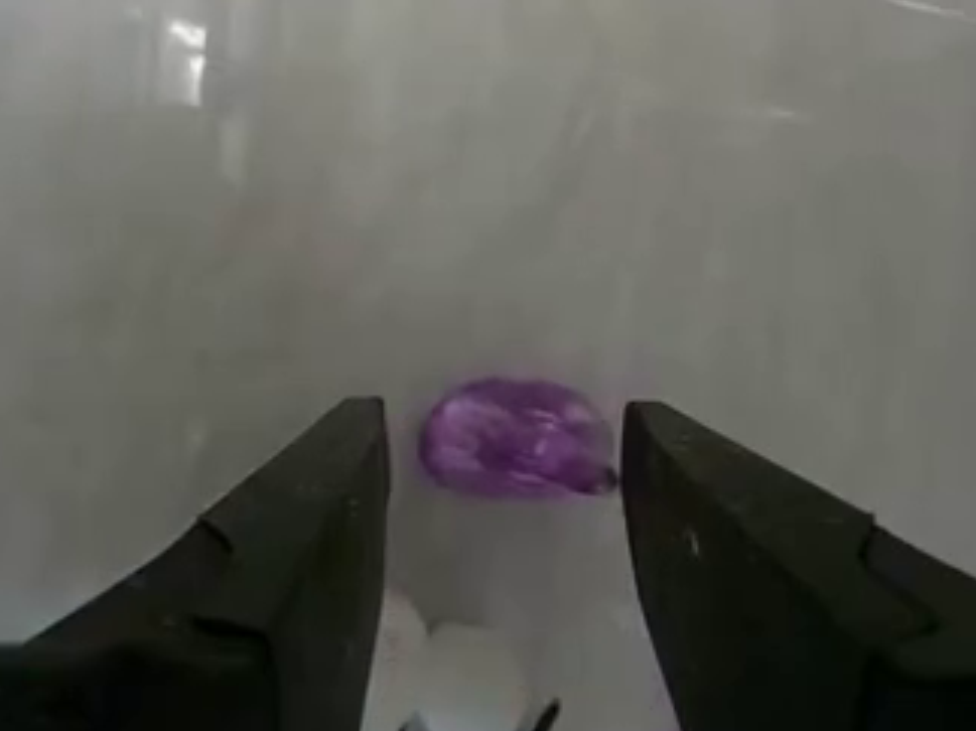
Checking: how far is the purple trinket at pixel (518, 439) from my camera right now? 11.0 cm
